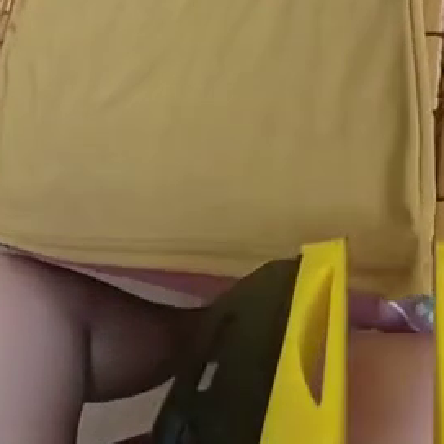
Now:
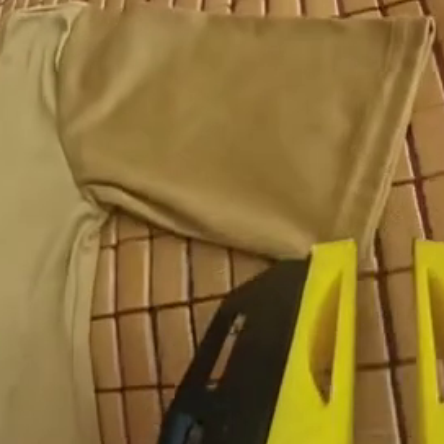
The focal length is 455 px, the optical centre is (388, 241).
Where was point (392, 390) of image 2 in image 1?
out of view
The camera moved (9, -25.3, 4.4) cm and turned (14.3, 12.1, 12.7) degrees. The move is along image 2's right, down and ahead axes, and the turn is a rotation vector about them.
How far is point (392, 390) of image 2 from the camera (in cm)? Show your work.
In image 1: out of view, so can't triangulate
Depth ≈ 20.6 cm
